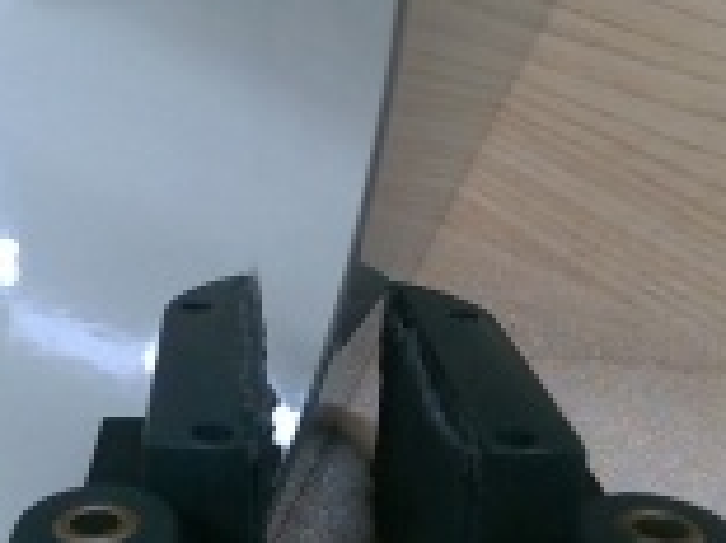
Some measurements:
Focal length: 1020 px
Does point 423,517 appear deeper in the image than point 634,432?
No.
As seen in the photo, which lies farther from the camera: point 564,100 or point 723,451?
Point 564,100 lies farther out.
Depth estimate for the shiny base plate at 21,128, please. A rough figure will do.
I'd say 0.14 metres.
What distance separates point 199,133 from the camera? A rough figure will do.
I'd say 0.14 metres.
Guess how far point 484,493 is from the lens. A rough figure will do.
0.07 metres.
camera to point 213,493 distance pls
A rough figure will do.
It's roughly 0.07 metres from the lens.
